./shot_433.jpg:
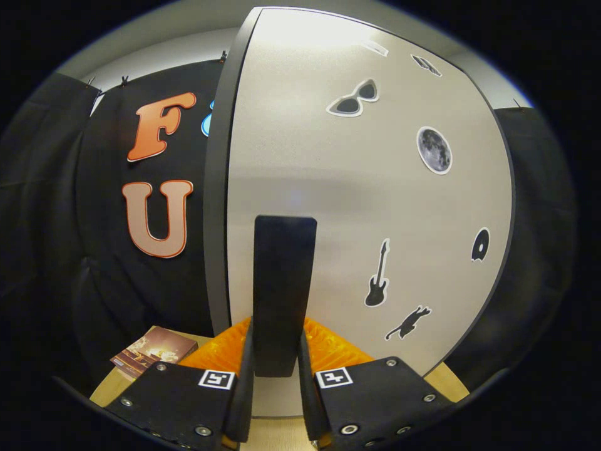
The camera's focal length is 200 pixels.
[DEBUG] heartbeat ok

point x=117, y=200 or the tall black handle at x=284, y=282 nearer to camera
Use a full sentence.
In the comparison between point x=117, y=200 and the tall black handle at x=284, y=282, the closer to the camera is the tall black handle at x=284, y=282.
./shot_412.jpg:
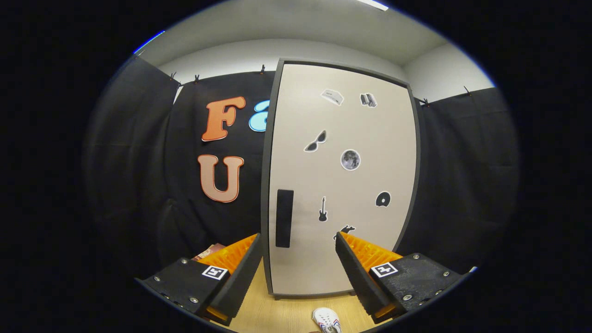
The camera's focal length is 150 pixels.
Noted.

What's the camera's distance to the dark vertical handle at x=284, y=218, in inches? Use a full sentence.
The distance from the camera to the dark vertical handle at x=284, y=218 is 10.5 in.
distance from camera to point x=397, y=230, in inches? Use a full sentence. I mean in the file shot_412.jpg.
The picture puts point x=397, y=230 at a depth of 11.1 in.
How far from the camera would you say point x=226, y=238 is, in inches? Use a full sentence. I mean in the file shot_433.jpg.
In camera coordinates, point x=226, y=238 has a depth of 4.6 in.
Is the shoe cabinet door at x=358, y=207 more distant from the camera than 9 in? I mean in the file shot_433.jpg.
No.
